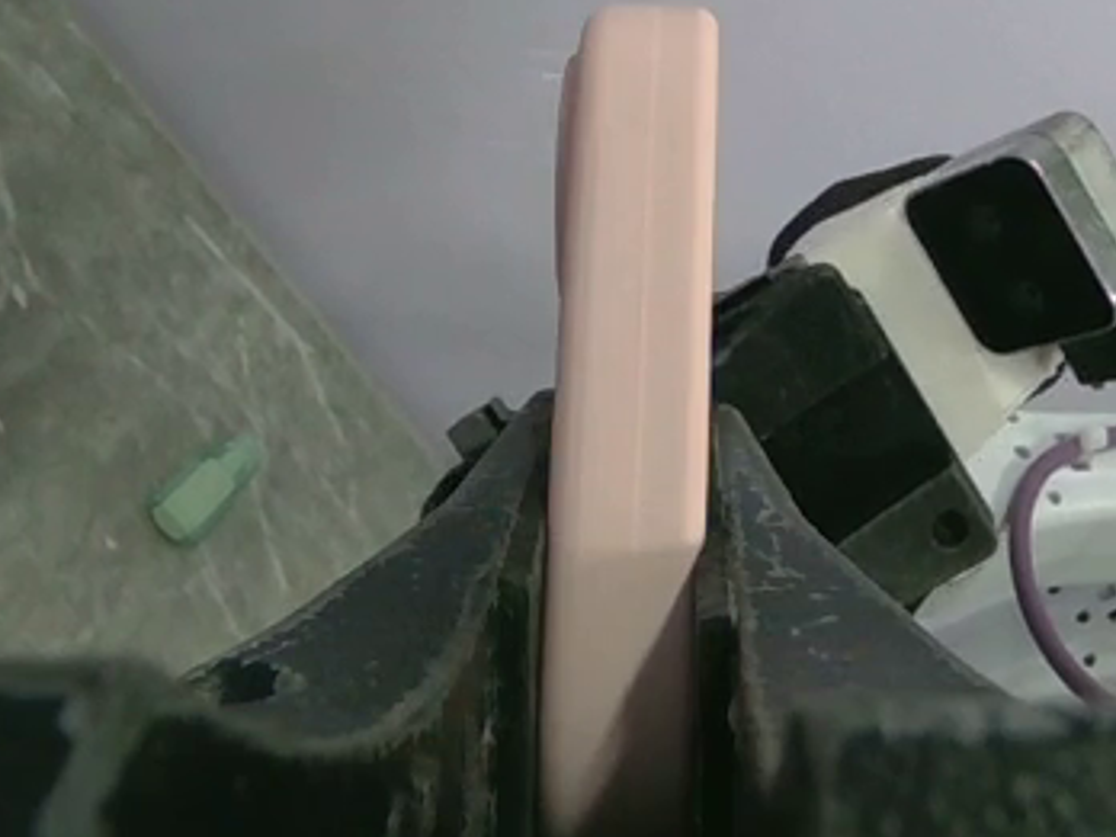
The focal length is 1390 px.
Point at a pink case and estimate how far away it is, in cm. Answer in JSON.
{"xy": [633, 177], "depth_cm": 11.2}
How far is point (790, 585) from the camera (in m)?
0.092
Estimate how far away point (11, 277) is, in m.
0.614
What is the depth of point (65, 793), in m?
0.035
